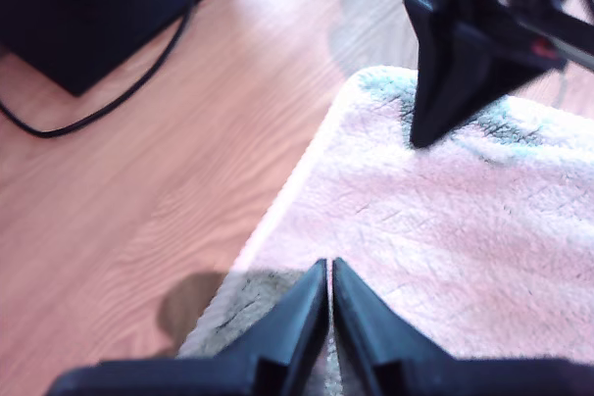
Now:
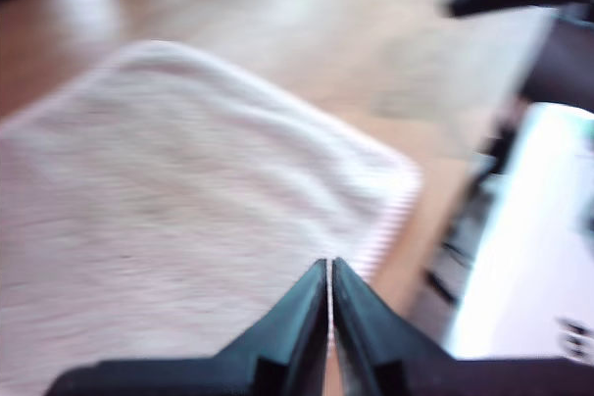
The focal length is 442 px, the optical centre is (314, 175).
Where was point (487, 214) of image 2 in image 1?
out of view
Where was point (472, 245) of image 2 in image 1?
out of view
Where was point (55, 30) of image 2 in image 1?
[268, 27]
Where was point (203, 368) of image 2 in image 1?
on the gripper
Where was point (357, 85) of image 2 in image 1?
out of view
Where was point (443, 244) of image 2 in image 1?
out of view
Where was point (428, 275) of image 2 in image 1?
out of view
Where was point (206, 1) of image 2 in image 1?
out of view
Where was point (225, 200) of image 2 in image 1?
[529, 220]
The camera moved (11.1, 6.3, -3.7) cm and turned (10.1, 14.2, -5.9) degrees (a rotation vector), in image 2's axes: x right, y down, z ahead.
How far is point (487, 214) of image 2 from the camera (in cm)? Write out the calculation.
Same point in image 1: out of view, so can't triangulate
Depth ~ 34.6 cm
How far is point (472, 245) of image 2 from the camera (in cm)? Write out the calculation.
Same point in image 1: out of view, so can't triangulate
Depth ~ 32.5 cm
